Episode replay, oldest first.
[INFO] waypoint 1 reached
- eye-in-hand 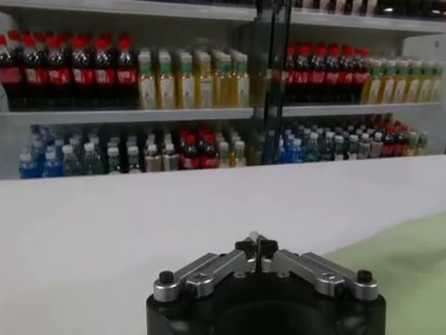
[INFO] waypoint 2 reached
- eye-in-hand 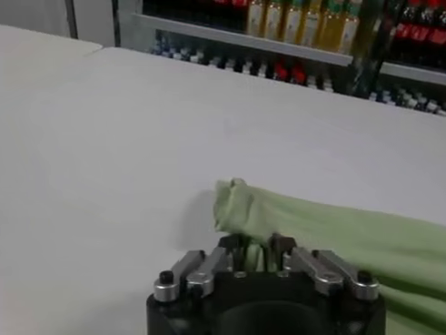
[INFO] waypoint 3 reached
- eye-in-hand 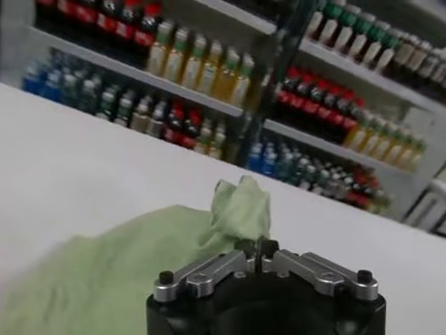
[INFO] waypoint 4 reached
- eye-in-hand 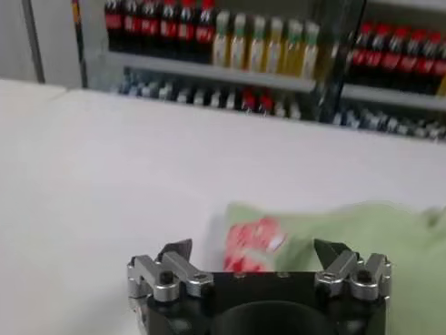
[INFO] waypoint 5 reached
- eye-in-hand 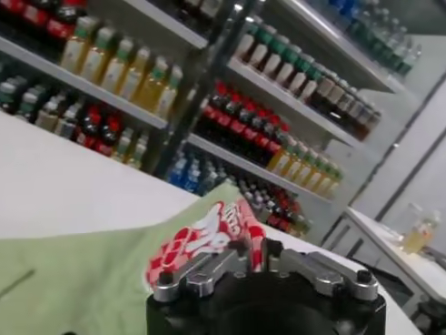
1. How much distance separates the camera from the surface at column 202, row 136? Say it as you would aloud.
One hundred thirty-two centimetres.
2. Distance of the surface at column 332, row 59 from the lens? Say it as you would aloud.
One hundred fifty-three centimetres.
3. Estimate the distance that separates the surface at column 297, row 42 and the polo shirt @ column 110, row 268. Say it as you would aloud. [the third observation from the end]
One hundred five centimetres.
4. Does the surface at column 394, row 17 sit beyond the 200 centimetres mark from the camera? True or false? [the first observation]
False.
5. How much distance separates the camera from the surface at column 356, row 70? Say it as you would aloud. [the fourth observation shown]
One hundred twenty-one centimetres.
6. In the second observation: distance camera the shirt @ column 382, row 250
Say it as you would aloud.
Twenty-six centimetres.
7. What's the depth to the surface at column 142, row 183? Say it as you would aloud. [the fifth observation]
Fifty-five centimetres.
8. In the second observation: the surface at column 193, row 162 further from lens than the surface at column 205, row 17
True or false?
False.
